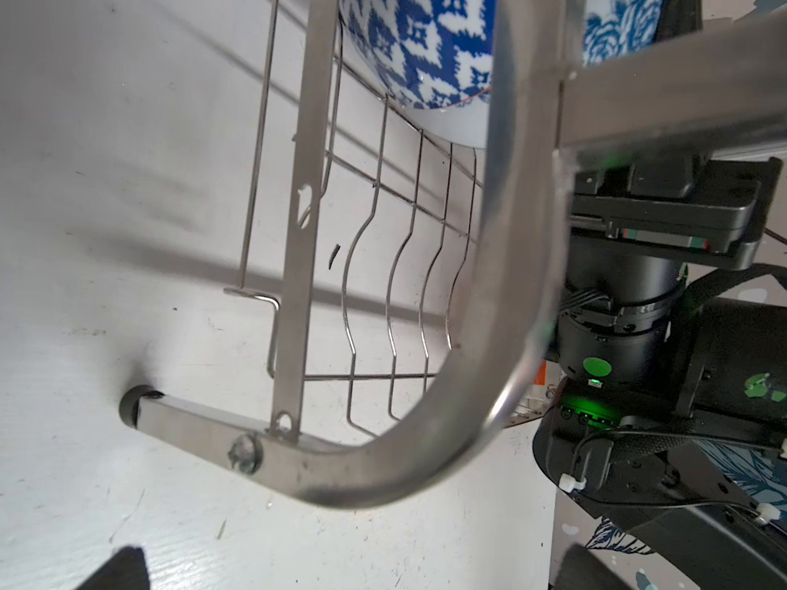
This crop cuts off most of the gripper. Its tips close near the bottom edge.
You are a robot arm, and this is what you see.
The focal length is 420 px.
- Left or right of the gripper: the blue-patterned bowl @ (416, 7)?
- right
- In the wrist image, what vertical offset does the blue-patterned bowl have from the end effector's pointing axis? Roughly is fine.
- up: 112 mm
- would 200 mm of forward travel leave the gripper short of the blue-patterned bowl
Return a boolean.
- false
